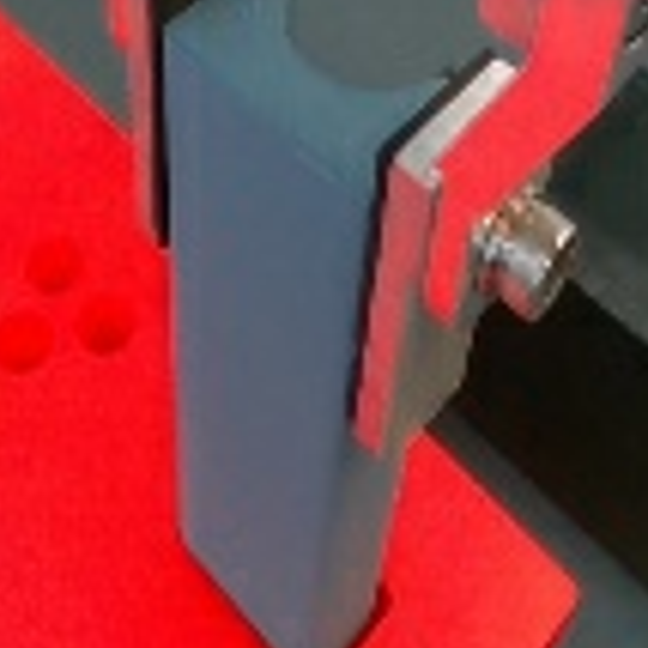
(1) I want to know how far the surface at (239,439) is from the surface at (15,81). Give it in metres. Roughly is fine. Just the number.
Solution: 0.15
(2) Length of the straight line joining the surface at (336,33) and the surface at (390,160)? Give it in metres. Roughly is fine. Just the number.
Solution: 0.27
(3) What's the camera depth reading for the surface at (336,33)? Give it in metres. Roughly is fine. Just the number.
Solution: 0.38
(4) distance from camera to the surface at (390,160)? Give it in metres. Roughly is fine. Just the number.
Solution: 0.12
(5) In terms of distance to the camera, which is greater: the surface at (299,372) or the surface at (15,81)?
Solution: surface at (15,81)
